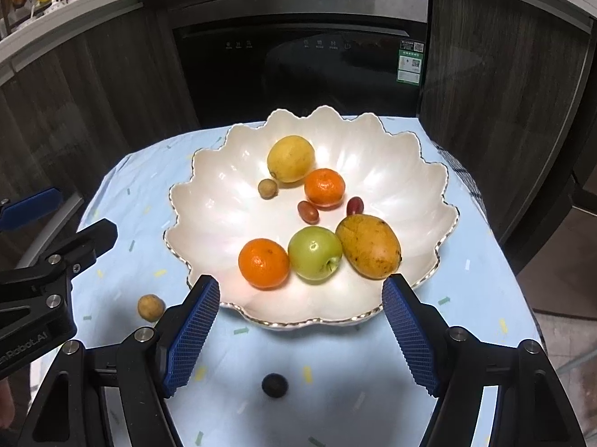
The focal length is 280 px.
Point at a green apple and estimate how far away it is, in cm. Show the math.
Position in the image: (314, 248)
Endpoints: (293, 269), (336, 236)
Apparent span = √((336 - 293)² + (269 - 236)²) = 54 px
Actual span ≈ 4.7 cm
Depth = focal length · actual span / apparent span = 280 · 4.7 / 54 = 24.4 cm
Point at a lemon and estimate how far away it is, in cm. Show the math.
Position in the image: (290, 161)
Endpoints: (272, 177), (308, 141)
Apparent span = √((308 - 272)² + (177 - 141)²) = 51 px
Actual span ≈ 5.9 cm
Depth = focal length · actual span / apparent span = 280 · 5.9 / 51 = 32.4 cm
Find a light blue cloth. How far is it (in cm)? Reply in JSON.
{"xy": [355, 414], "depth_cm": 17.0}
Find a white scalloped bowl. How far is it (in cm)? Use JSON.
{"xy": [219, 207], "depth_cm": 30.9}
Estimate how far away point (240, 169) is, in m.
0.336
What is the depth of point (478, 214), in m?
0.283
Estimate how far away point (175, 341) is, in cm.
7.2
